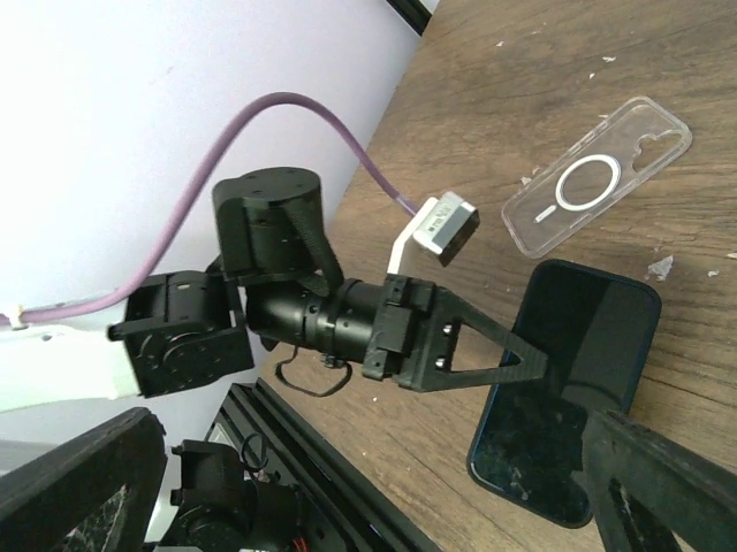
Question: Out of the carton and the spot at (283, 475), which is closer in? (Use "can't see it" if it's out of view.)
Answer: can't see it

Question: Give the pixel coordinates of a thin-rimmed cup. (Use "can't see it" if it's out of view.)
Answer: can't see it

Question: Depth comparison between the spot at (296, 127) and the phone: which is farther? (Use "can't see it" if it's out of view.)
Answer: spot at (296, 127)

